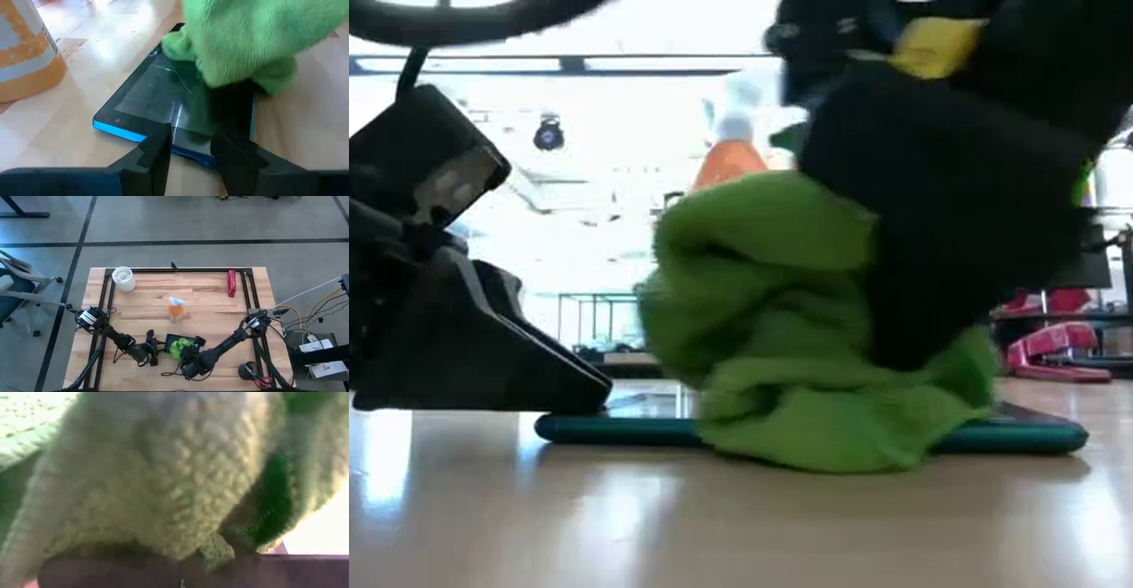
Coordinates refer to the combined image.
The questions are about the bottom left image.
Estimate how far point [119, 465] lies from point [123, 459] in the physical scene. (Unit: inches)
approximately 0.1 inches
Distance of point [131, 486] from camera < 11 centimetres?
yes
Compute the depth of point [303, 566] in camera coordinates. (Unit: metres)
approximately 0.037 metres
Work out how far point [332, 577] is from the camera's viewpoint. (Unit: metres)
approximately 0.036 metres
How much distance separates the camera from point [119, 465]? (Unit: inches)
approximately 2.1 inches
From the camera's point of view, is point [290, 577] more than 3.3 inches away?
no
